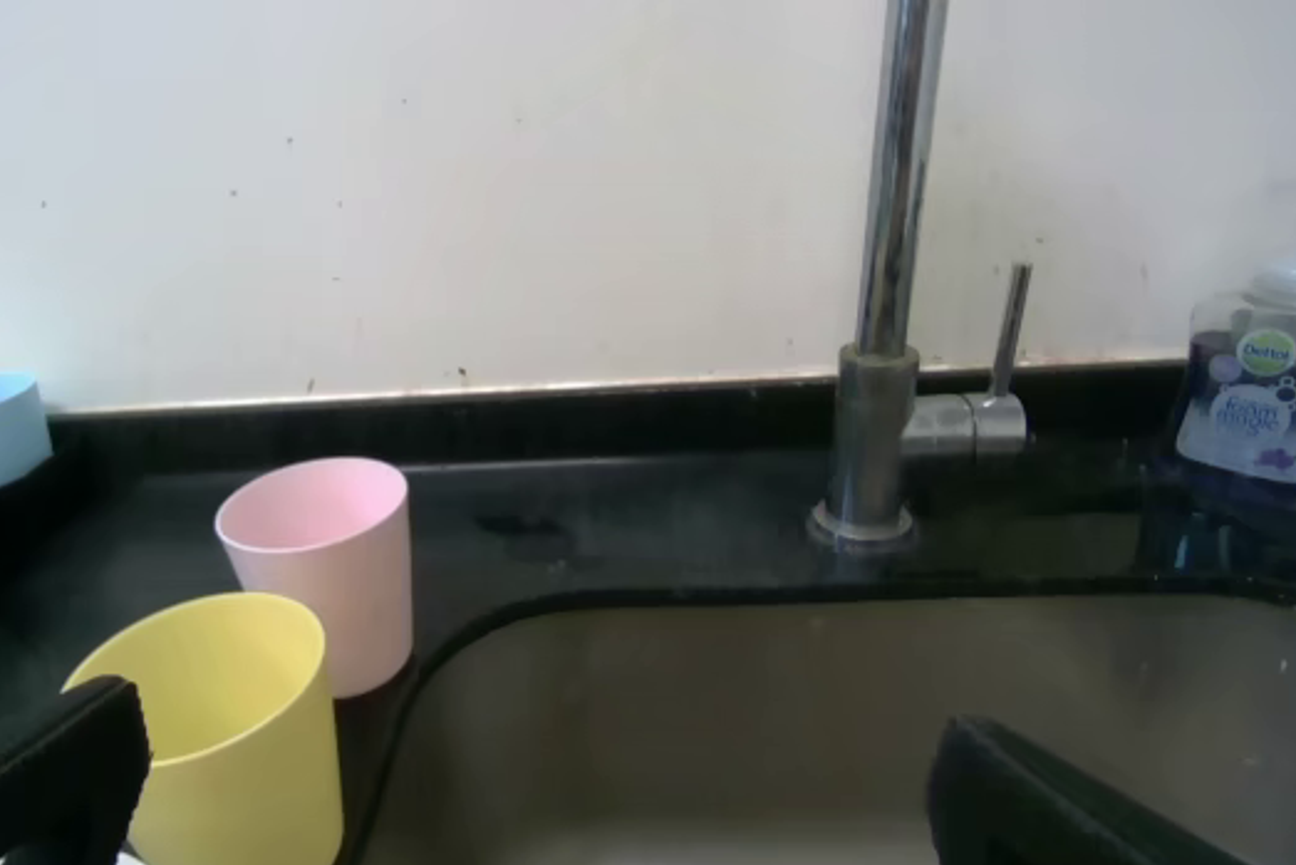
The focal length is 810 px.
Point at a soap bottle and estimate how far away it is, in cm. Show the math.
Pixel: (1252, 417)
Endpoints: (1250, 286), (1250, 511)
Apparent size = 511 − 286 = 225 px
Real size ≈ 11.8 cm
Depth = focal length × real size / apparent size = 810 × 11.8 / 225 = 42.5 cm
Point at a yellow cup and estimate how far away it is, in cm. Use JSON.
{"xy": [234, 831], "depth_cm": 22.0}
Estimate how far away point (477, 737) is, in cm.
34.7
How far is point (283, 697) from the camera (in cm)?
27.3
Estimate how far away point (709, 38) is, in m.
0.433
